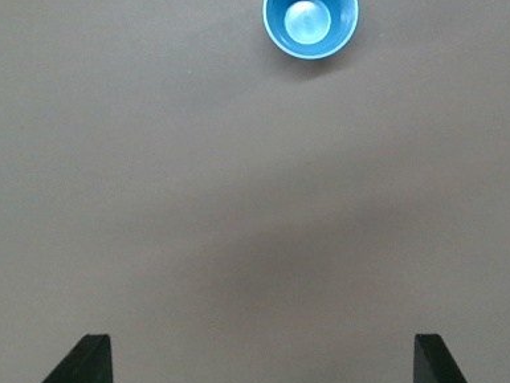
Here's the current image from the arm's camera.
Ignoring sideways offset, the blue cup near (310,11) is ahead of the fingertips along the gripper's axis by 37.2 cm.
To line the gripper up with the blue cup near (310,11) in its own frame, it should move 2.4 cm right and 17.2 cm up.
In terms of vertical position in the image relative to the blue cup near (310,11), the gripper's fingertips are further down.
